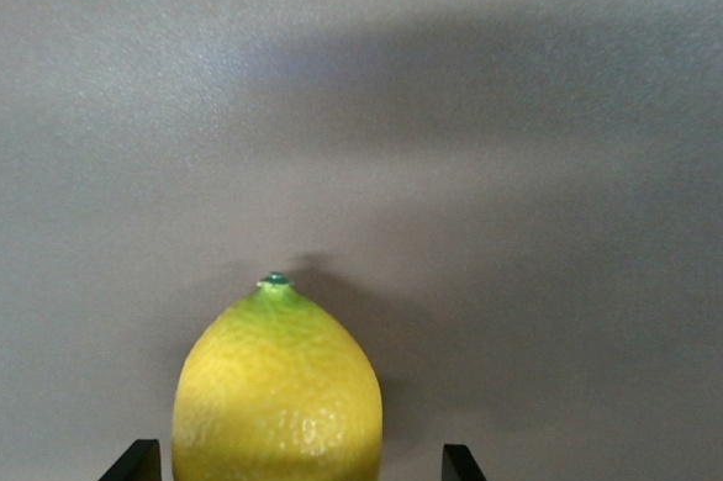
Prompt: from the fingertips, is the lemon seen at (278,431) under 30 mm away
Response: no

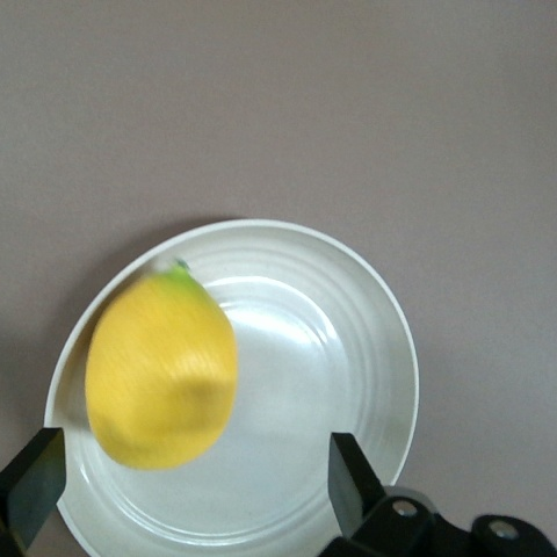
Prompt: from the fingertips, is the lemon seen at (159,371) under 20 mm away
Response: no

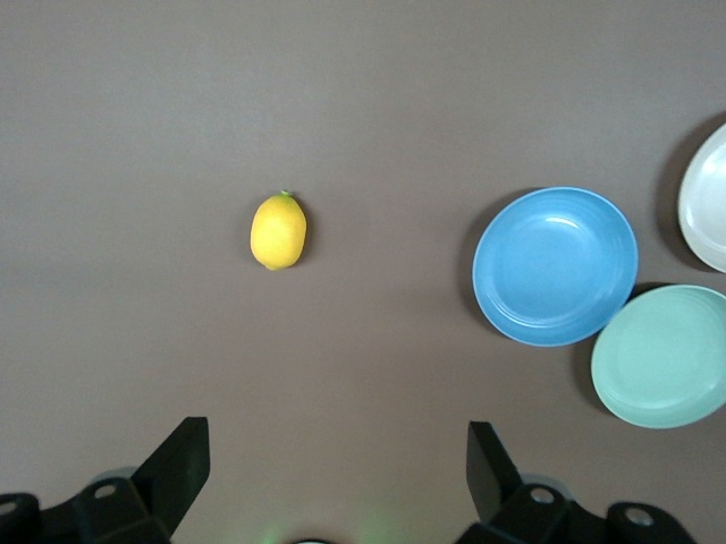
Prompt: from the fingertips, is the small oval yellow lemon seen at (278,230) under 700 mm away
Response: yes

